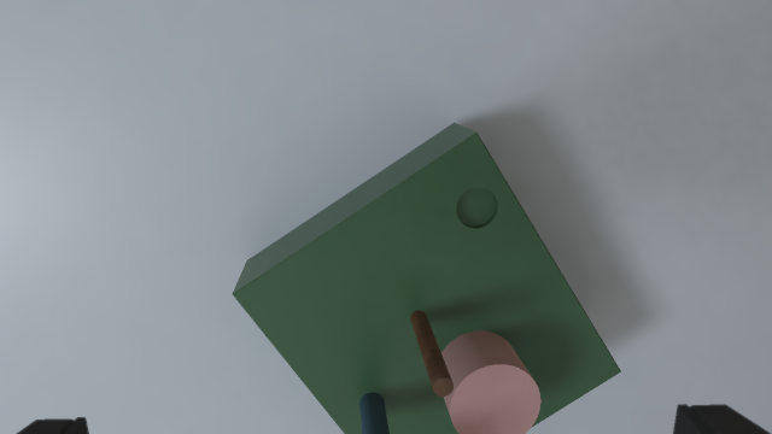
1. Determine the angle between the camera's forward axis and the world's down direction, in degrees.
~15 deg
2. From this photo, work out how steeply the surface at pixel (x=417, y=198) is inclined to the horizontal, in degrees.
~0 deg
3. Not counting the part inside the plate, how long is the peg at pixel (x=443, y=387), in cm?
~5cm
